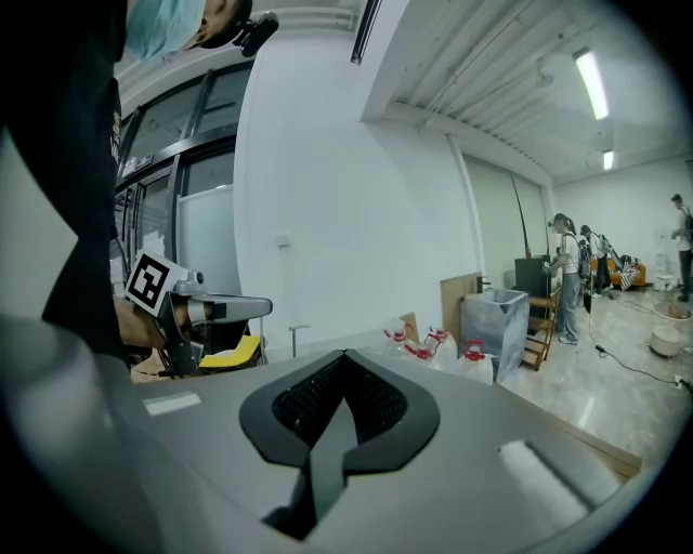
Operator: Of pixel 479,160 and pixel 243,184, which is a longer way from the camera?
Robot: Pixel 479,160 is the more distant one.
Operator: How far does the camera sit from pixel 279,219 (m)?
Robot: The camera is 1.18 m from pixel 279,219.
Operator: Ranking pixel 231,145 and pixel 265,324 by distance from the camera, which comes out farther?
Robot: Pixel 231,145 is the more distant one.
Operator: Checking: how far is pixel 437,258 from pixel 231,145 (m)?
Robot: They're about 2.56 m apart.
